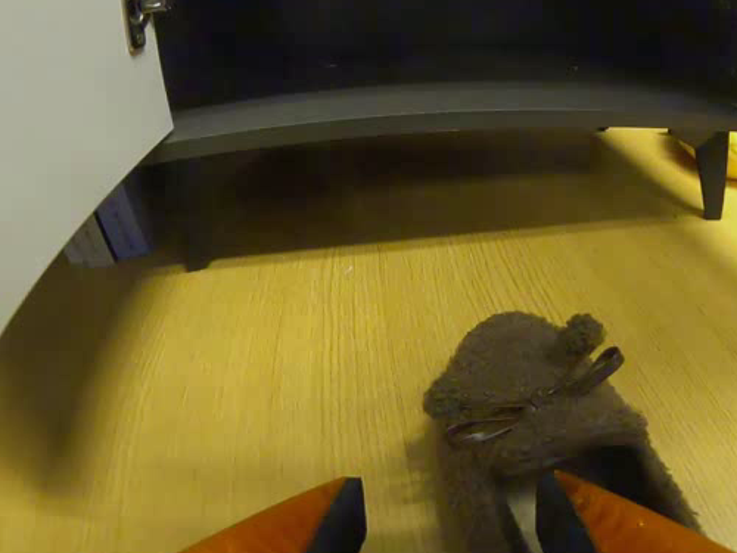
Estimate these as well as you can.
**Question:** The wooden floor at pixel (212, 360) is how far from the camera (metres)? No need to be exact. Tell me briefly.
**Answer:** 0.30 metres.

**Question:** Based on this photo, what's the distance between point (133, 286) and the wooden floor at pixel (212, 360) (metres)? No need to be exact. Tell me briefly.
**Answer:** It's about 0.14 metres.

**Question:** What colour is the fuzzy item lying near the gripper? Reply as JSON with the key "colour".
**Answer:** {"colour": "brown"}

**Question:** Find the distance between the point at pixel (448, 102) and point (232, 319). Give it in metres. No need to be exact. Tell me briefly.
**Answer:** Around 0.23 metres, point to point.

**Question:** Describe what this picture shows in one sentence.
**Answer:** A gripper with two fingers reaches toward a fuzzy item with a ribbon bow, lying on a wood-grain surface in front of a dark piece of furniture on short legs with an open door.

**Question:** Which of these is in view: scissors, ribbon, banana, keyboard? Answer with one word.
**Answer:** Ribbon

